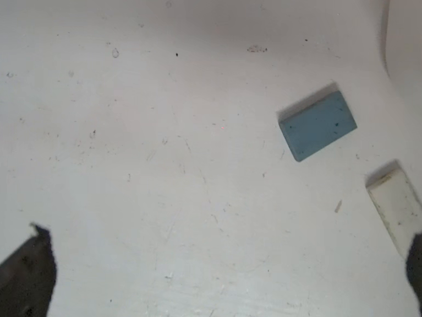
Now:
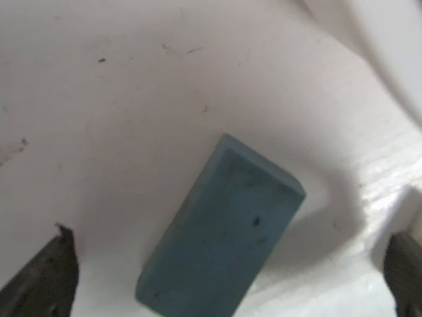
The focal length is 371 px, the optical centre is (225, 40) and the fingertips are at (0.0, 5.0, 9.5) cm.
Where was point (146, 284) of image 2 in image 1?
[285, 120]
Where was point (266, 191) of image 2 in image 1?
[345, 115]
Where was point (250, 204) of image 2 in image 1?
[337, 117]
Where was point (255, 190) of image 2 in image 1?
[341, 112]
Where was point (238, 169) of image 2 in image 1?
[339, 100]
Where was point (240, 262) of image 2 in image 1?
[324, 136]
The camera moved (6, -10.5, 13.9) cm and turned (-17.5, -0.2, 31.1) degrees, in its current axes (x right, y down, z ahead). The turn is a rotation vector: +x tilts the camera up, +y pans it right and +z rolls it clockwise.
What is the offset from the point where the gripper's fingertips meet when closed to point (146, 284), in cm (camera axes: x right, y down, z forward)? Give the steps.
Match in image 1: (285, 120)
Lens distortion: small
Without the rotation = (285, 120) rotated by (17.5, 0.2, -31.1) degrees = (288, -32)
Shift in y = -32 - 284 = -316 px
Pixels from centre = -32 - 40 = -72 px
Depth = (focal length × move down - pixels from centre × move ahead) / shift = (371 × (-10.5) - (-72) × 13.9) / (-316) = (-3895.5 - (-1000.8)) / (-316) = -2894.7 / (-316) = 9.2 cm
Right of the camera ≈ -2.0 cm
Down from the camera ≈ 5.7 cm
From the fingertips = (right, down, depth) - fingertips = (-2.0, 5.7, 9.2) - (0.0, 5.0, 9.5) = (-2.0, 0.7, -0.3) cm
Between the fingers? yes
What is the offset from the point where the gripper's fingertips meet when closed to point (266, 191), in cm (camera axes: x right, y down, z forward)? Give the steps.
Match in image 1: (345, 115)
Lens distortion: small
Without the rotation = (345, 115) rotated by (17.5, 0.2, -31.1) degrees = (339, -68)
Shift in y = -68 - 191 = -259 px
Pixels from centre = -68 - 40 = -108 px
Depth = (focal length × move down - pixels from centre × move ahead) / shift = (371 × (-10.5) - (-108) × 13.9) / (-259) = (-3895.5 - (-1501.2)) / (-259) = -2394.3 / (-259) = 9.2 cm
Right of the camera ≈ 1.0 cm
Down from the camera ≈ 3.5 cm
From the fingertips = (right, down, depth) - fingertips = (1.0, 3.5, 9.2) - (0.0, 5.0, 9.5) = (1.0, -1.5, -0.3) cm
Between the fingers? maybe
